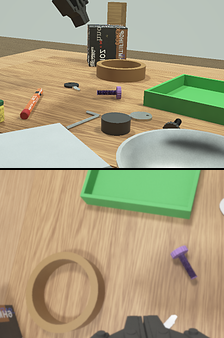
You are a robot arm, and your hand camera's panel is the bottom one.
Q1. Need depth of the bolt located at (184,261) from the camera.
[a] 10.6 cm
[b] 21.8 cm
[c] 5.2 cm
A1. [b] 21.8 cm

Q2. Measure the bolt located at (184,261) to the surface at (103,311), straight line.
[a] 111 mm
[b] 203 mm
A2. [a] 111 mm

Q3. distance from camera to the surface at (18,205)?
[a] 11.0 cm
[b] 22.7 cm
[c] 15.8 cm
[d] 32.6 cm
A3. [d] 32.6 cm

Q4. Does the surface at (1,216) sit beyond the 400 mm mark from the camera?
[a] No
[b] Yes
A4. [a] No

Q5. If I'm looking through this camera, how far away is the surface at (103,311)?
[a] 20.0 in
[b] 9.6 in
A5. [b] 9.6 in

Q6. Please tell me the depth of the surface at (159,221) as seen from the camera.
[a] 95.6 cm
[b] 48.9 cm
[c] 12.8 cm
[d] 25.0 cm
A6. [d] 25.0 cm

